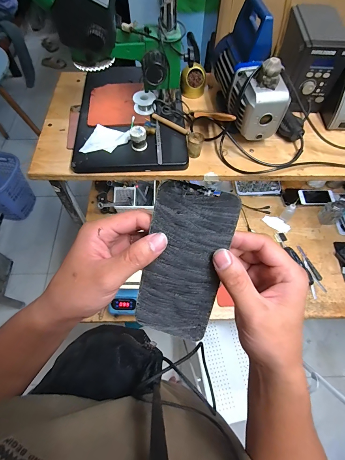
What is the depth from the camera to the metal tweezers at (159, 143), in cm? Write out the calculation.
Opposite edges: (157, 121), (160, 165)
Real size parallel to the image plane: about 10.1 cm
Size in pixels = sqrt((160 - 157)^2 + (165 - 121)^2) = 44 px
Focal length: about 260 px
Distance = focal length * real size / size in pixels = 260 * 10.1 / 44 = 59.7 cm
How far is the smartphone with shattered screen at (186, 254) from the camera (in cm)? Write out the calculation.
Opposite edges: (203, 186), (165, 332)
Real size parallel to the image plane: about 14.5 cm
Size in pixels = sqrt((203 - 165)^2 + (332 - 186)^2) = 151 px
Distance = focal length * real size / size in pixels = 260 * 14.5 / 151 = 25.0 cm
